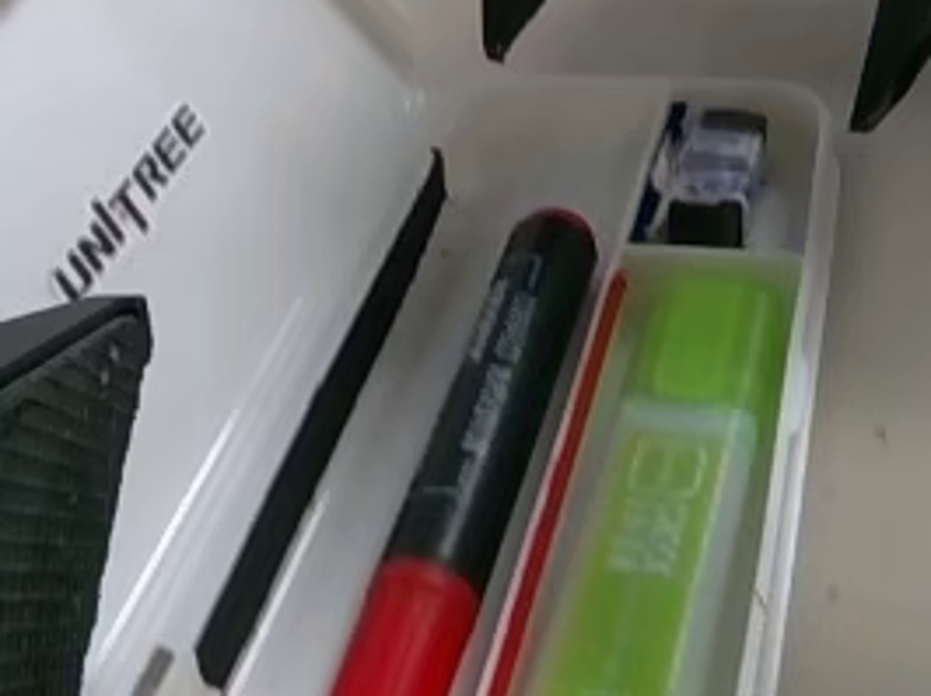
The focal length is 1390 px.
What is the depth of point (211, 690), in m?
0.224
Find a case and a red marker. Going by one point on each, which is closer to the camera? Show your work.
Case: pixel (169, 103), depth ≈ 26.2 cm
Red marker: pixel (421, 610), depth ≈ 22.1 cm
Depths: 22.1 < 26.2
Closer: red marker
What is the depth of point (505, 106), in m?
0.337
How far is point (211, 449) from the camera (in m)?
0.246
